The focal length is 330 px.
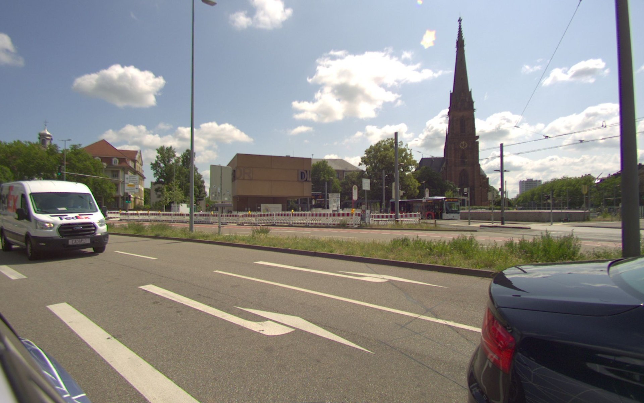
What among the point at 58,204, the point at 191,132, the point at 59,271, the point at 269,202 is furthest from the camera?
the point at 269,202

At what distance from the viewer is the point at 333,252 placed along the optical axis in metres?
9.56

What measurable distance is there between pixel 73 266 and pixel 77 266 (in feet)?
0.77

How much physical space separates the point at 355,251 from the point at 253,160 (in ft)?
100

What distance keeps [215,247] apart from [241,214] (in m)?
27.7

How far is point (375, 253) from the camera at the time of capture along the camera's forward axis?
29.7 ft

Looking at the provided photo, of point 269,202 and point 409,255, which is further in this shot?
point 269,202

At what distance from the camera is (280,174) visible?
39.9 m

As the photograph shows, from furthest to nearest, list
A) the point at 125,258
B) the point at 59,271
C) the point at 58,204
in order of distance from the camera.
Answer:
the point at 58,204 > the point at 125,258 > the point at 59,271

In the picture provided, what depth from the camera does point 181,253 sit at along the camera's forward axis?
10.9 metres

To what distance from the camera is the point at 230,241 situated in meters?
12.8

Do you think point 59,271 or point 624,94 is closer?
point 624,94

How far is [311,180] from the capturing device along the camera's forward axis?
4144 centimetres

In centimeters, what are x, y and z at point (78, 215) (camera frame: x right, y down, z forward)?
(-764, 47, 1075)

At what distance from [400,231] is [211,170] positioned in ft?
39.8

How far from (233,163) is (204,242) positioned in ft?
94.2

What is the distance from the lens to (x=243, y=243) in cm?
1235

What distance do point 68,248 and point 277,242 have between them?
20.7 feet

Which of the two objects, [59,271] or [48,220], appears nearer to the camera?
[59,271]

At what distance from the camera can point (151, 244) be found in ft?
43.9

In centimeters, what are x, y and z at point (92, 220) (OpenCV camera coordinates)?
(-729, 65, 1086)

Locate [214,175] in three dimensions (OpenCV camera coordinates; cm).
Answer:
(-465, -110, 1511)

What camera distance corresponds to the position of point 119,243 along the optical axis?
575 inches
